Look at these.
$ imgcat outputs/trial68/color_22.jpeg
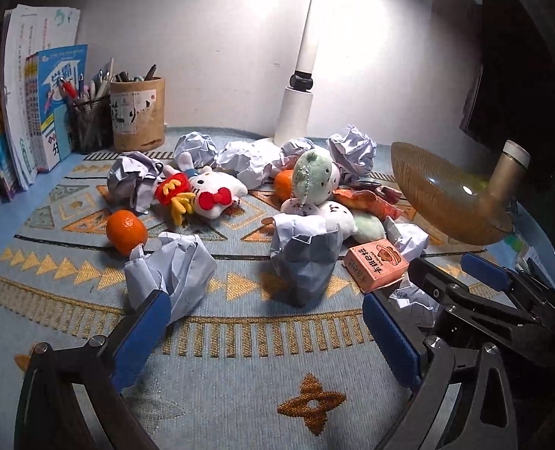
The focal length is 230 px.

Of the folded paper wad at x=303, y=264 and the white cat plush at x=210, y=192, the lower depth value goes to the folded paper wad.
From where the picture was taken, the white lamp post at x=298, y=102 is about 31.9 cm away.
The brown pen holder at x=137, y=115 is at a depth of 27.8 cm.
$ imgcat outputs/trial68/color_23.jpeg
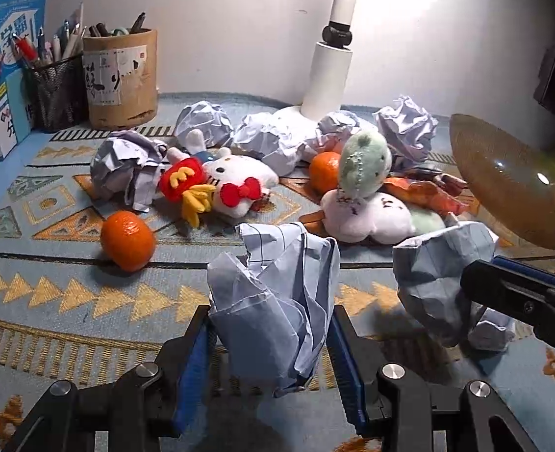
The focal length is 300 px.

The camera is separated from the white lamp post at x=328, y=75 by 32.6 cm.
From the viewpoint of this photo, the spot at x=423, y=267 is 13.2 cm away.
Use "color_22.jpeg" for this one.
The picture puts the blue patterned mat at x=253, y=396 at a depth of 11.2 cm.
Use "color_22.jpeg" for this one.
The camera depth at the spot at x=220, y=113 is 38.8 cm.
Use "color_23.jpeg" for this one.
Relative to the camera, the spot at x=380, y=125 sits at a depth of 25.6 cm.
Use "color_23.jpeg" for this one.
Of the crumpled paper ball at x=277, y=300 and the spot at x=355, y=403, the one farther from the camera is the crumpled paper ball at x=277, y=300.
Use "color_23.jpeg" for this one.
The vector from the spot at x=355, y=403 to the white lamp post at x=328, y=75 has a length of 34.6 cm.
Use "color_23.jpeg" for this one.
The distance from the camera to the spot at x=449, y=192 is 26.7 cm.
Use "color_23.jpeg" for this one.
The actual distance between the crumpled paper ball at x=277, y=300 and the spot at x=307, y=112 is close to 32.8 cm.
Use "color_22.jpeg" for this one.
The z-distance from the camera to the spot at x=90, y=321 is 11.6 cm.
